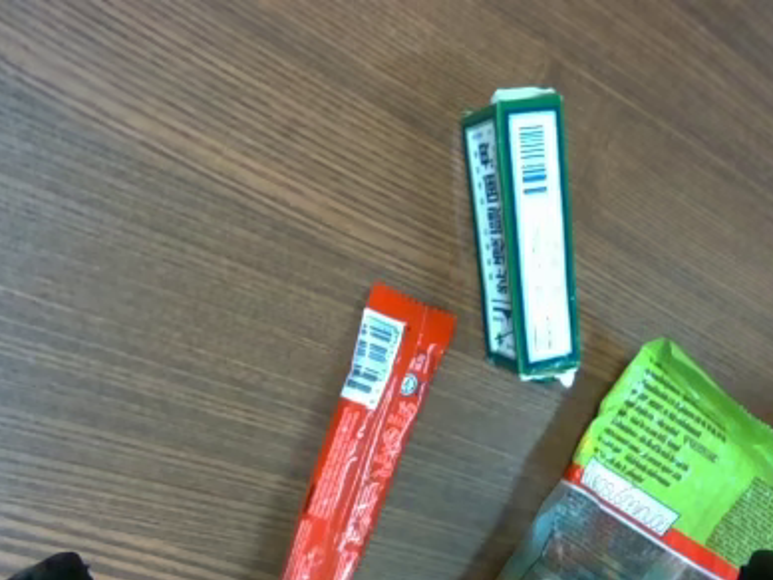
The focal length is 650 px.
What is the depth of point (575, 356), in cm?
23.4
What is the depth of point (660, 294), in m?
0.284
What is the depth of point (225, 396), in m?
0.222
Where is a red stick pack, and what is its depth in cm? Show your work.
Location: (406, 328)
Edges: (311, 484), (378, 509)
Span in the image = √((378 - 311)² + (509 - 484)²) = 72 px
True span ≈ 2.7 cm
Distance from the camera = focal length · true span / span in the image = 650 · 2.7 / 72 = 24.4 cm
